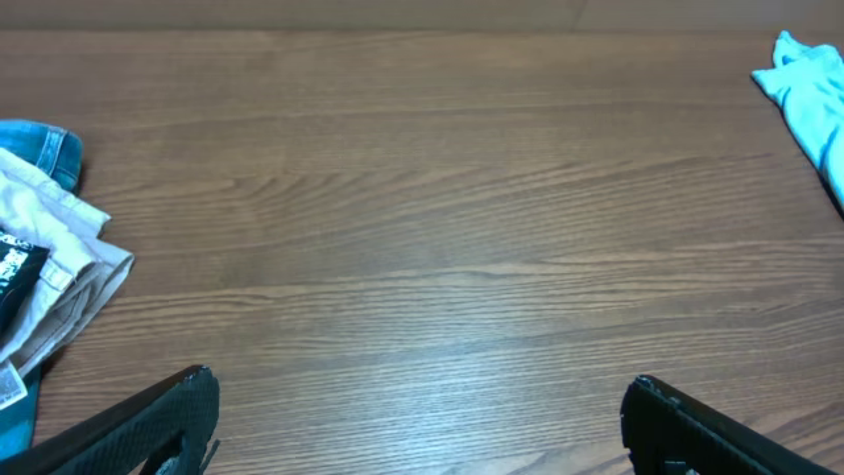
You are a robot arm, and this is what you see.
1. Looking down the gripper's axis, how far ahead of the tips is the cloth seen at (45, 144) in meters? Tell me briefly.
Approx. 0.294 m.
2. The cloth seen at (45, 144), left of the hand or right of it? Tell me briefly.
Hmm, left.
